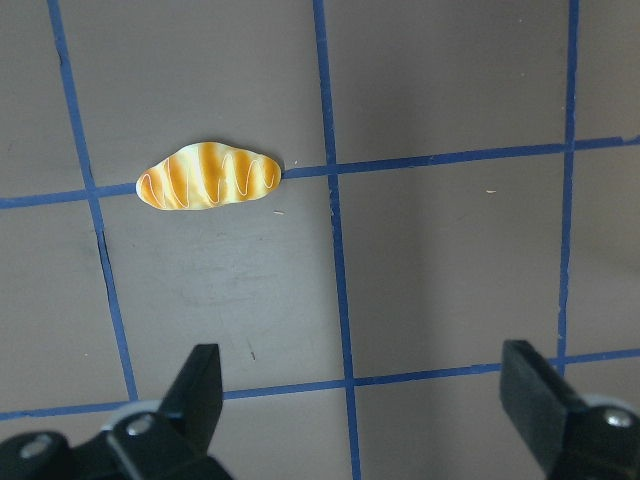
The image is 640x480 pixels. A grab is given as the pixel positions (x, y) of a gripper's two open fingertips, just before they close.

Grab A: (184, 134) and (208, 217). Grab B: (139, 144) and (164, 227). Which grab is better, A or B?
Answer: A

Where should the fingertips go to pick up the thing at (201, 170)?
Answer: [[199, 131], [220, 214]]

